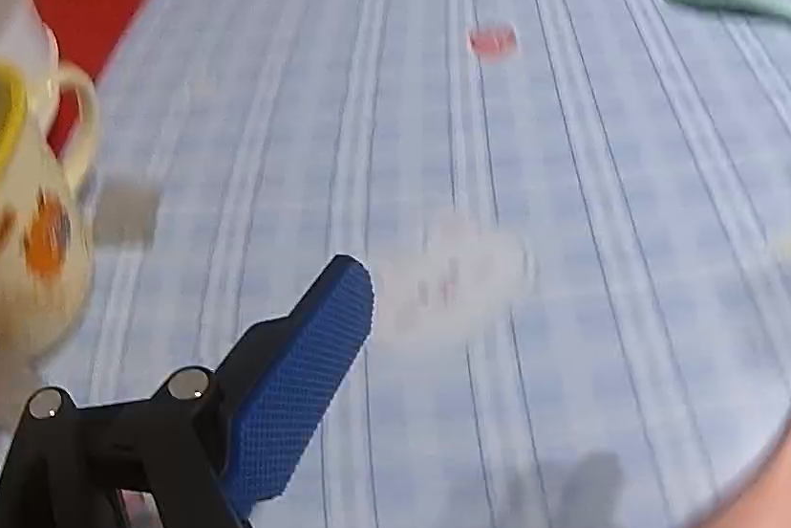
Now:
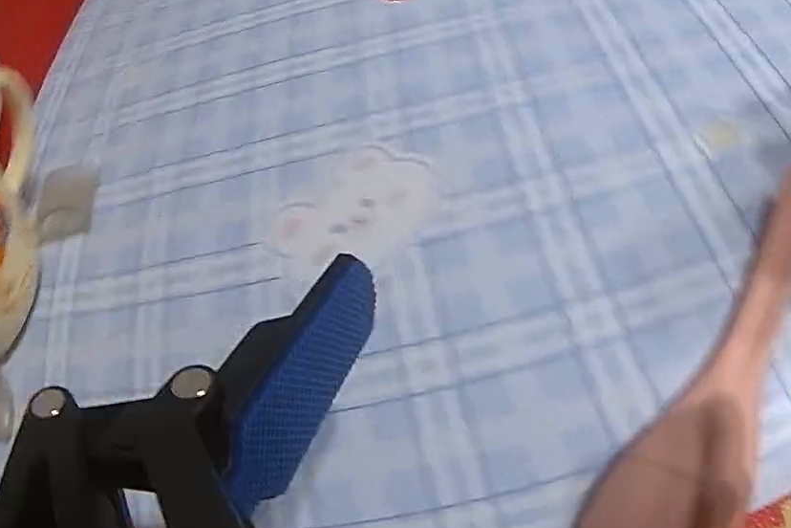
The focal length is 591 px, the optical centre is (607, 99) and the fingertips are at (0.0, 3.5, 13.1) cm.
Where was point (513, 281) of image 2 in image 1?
[593, 365]
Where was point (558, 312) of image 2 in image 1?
[633, 400]
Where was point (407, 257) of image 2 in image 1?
[493, 330]
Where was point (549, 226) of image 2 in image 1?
[630, 315]
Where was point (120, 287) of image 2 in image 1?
[183, 312]
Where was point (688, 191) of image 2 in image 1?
[760, 296]
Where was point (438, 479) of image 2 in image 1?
out of view
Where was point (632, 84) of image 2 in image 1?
[716, 181]
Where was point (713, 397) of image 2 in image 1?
[765, 487]
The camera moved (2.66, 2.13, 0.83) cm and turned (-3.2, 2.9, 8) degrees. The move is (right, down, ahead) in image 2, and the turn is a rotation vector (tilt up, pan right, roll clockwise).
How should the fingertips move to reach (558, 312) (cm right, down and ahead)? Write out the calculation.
In image 1: (633, 400)
Lens distortion: too large to triangulate
Estimated depth ≈ 16.9 cm
Right of the camera ≈ -1.5 cm
Down from the camera ≈ 6.4 cm
From the fingertips = (right, down, depth) - fingertips = (-1.5, 6.4, 16.9) - (0.0, 3.5, 13.1) = (-1.5, 2.9, 3.8) cm
Would the fingertips close on that exact spot? no
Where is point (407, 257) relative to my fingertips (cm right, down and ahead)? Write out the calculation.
In image 1: (493, 330)
Lens distortion: too large to triangulate
Estimated depth ≈ 17.9 cm
Right of the camera ≈ -6.5 cm
Down from the camera ≈ 5.1 cm
From the fingertips = (right, down, depth) - fingertips = (-6.5, 5.1, 17.9) - (0.0, 3.5, 13.1) = (-6.5, 1.6, 4.8) cm
Would the fingertips close on that exact spot? no
